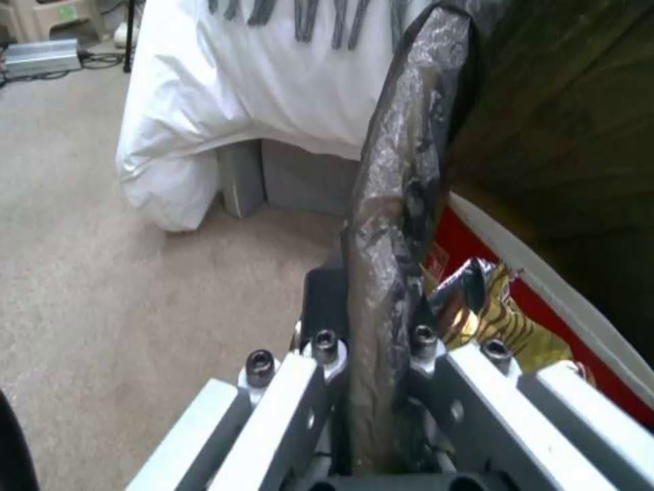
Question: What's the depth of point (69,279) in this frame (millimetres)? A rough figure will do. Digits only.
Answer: 750

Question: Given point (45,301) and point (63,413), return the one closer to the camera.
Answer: point (63,413)

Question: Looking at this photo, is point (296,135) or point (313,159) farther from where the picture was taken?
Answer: point (313,159)

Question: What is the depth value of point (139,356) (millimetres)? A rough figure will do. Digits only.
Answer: 646

